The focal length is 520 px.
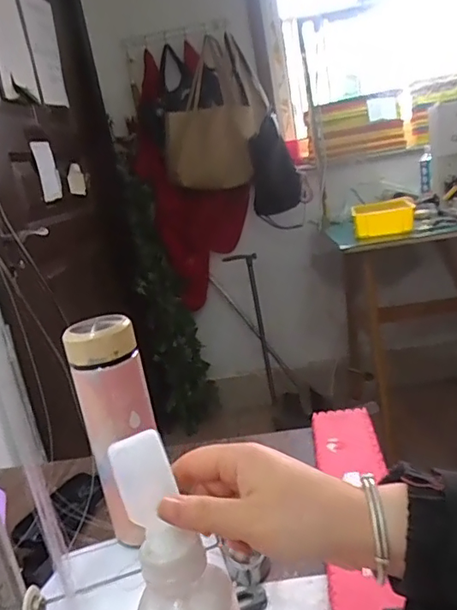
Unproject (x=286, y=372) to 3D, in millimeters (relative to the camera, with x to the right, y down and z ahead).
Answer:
(222, 260, 2019)

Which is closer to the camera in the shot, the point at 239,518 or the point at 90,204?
the point at 239,518

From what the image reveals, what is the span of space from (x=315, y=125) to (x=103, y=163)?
0.70 m

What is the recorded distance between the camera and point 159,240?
6.271ft

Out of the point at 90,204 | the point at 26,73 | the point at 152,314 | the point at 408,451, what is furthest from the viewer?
the point at 408,451

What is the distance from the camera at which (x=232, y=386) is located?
6.787 feet

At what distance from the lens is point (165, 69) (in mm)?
1764

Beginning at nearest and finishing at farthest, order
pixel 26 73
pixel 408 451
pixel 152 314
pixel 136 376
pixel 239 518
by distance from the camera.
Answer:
pixel 239 518 → pixel 136 376 → pixel 26 73 → pixel 152 314 → pixel 408 451

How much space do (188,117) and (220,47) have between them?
0.770 ft

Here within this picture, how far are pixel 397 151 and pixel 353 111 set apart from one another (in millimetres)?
221

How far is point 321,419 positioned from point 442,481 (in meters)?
0.36

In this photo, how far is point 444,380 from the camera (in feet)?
6.86

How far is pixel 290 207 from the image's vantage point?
1.80m

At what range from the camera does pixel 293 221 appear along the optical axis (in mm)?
1861

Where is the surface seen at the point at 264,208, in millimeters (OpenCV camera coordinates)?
(127, -339, 1835)

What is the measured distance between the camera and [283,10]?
6.228 ft

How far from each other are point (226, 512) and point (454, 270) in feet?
4.96

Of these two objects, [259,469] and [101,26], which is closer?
[259,469]

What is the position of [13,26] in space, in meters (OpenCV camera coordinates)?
(-0.509, -0.659, 1.227)

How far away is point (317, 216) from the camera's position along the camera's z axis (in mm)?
1879

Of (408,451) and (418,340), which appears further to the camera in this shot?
(408,451)

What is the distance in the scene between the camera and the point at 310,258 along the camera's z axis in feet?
6.31

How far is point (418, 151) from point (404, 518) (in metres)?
1.72
